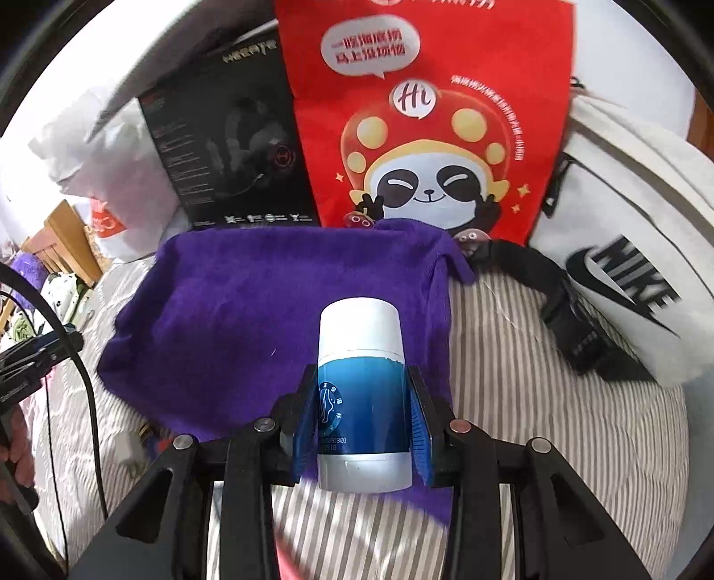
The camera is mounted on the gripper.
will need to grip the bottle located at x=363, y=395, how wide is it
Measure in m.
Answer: 0.033 m
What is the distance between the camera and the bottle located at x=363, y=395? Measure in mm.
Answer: Estimated at 89 mm.
